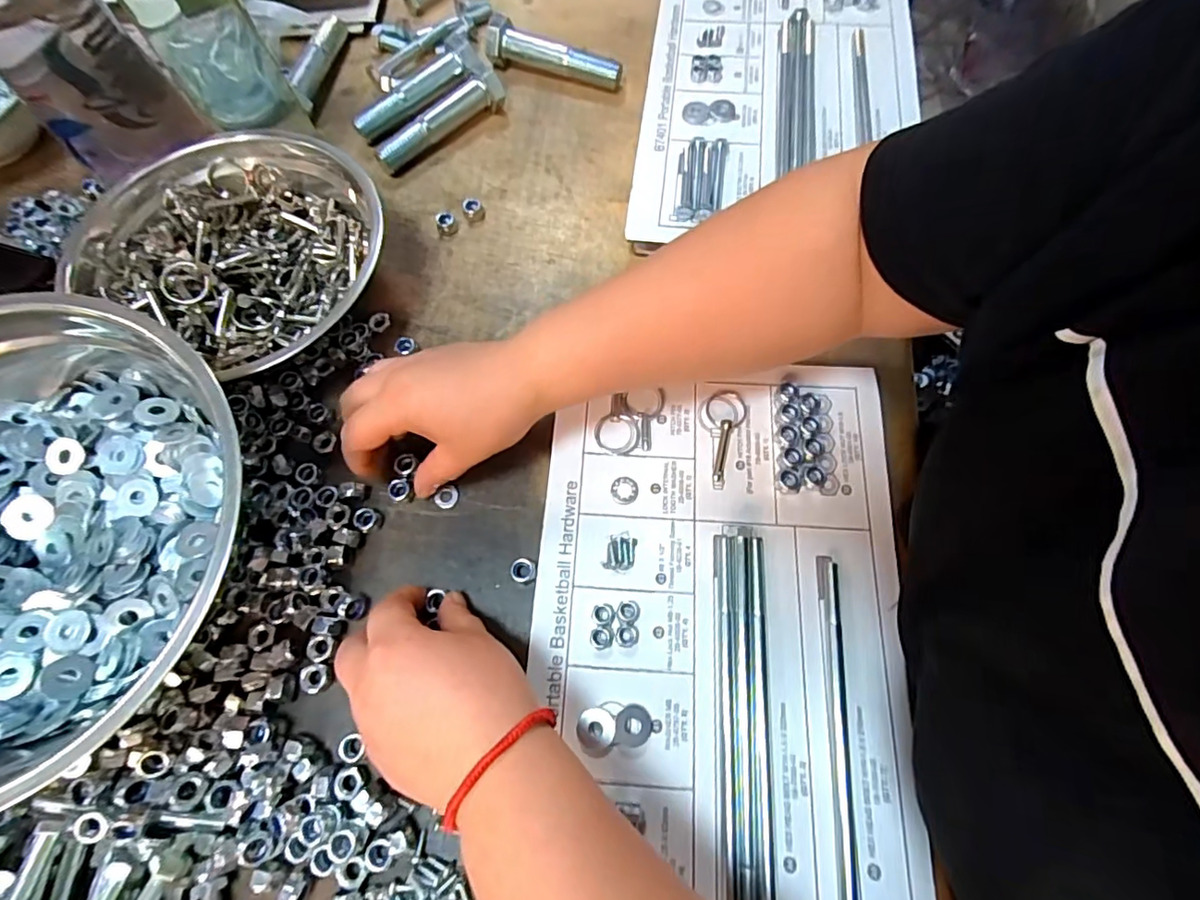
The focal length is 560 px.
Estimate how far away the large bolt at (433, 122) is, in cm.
48.8
